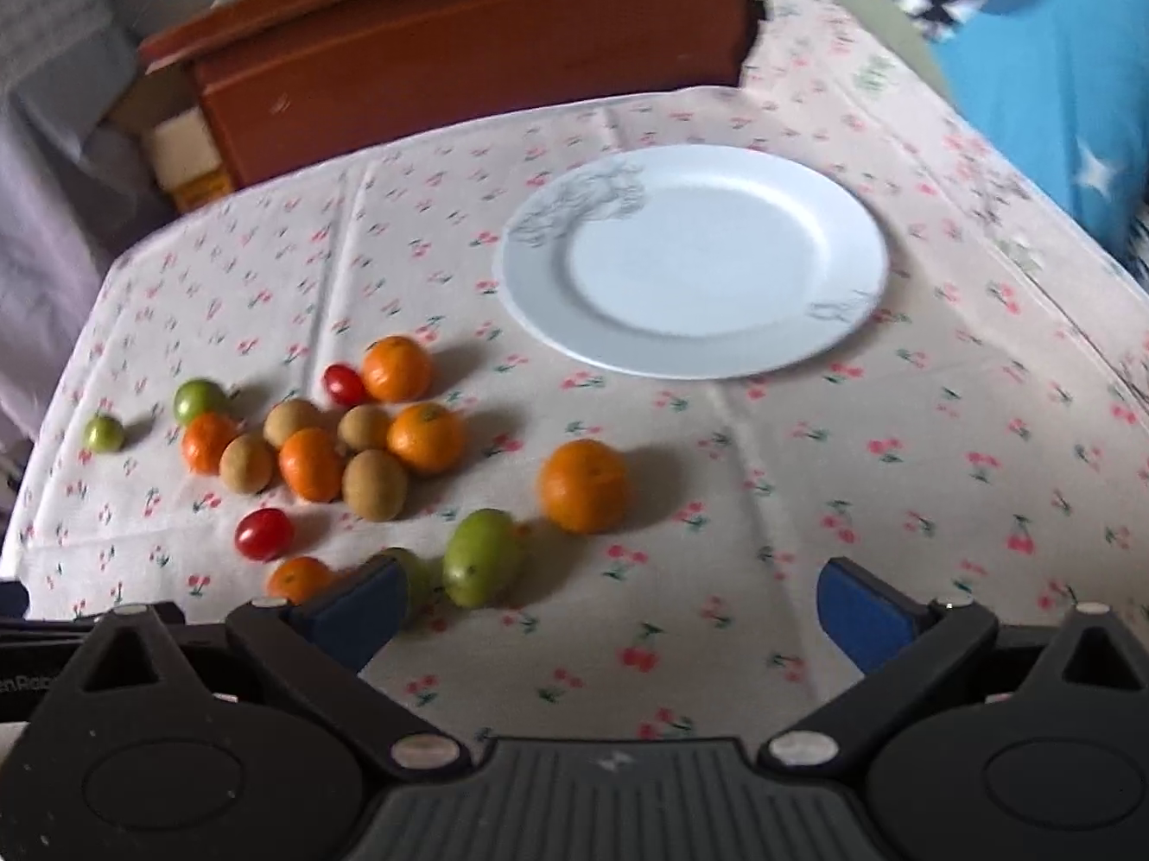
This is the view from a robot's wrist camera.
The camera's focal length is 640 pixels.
Carrying the white plate seen at (667, 261) to the green fruit seen at (485, 553) means a horizontal move to the left in the frame.
Camera depth of the white plate seen at (667, 261) relative to the orange fruit seen at (580, 487): farther.
In distance from the camera, the green fruit seen at (485, 553) compared with the white plate seen at (667, 261) is closer.
the on-screen vertical direction for getting the green fruit seen at (485, 553) to the white plate seen at (667, 261) is up
Vertical direction in the photo, the orange fruit seen at (580, 487) to the white plate seen at (667, 261): up.
